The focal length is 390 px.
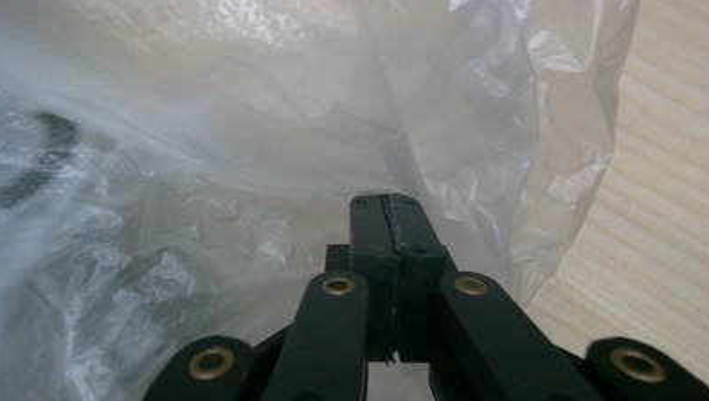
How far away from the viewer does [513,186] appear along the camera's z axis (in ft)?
0.50

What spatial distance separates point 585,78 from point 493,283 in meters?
0.13

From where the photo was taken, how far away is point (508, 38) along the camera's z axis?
166 millimetres

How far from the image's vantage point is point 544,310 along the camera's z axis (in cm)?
13.5

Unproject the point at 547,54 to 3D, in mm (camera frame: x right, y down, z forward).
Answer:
(82, -62, 166)

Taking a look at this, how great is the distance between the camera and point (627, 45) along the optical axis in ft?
0.55

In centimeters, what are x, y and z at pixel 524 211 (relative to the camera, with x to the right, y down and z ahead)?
(6.4, 0.4, 14.9)

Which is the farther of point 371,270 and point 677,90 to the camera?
point 677,90

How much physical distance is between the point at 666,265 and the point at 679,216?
0.02 m

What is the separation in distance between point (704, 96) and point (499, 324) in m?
0.17

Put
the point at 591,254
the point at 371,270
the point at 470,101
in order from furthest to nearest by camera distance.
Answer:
the point at 470,101 → the point at 591,254 → the point at 371,270

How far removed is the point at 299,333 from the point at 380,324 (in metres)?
0.03

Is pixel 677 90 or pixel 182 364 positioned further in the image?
pixel 677 90

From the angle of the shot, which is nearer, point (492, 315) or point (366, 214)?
point (492, 315)

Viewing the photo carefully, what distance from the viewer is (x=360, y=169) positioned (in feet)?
0.52

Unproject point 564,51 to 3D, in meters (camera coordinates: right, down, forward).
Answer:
(0.089, -0.063, 0.167)

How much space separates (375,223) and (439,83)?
0.10 metres

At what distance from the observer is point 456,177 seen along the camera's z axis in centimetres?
15.9

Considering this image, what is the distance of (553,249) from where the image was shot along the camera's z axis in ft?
0.45

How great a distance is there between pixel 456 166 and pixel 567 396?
0.12 meters

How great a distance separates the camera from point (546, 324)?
0.440 ft

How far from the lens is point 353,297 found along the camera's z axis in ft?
0.23

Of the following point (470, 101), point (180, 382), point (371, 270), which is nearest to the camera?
point (180, 382)
